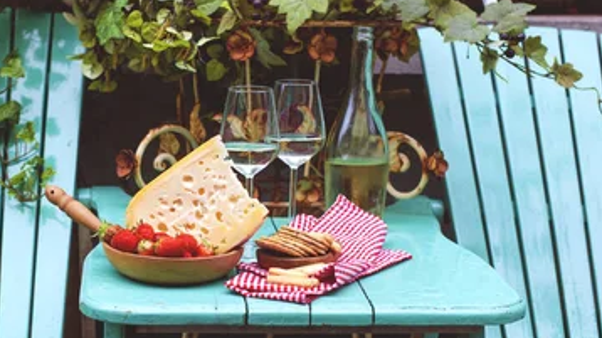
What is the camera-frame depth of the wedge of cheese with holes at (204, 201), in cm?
182.9
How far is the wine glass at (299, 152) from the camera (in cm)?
199.6
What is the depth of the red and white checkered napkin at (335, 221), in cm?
187.5
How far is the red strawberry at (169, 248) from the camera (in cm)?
173.4
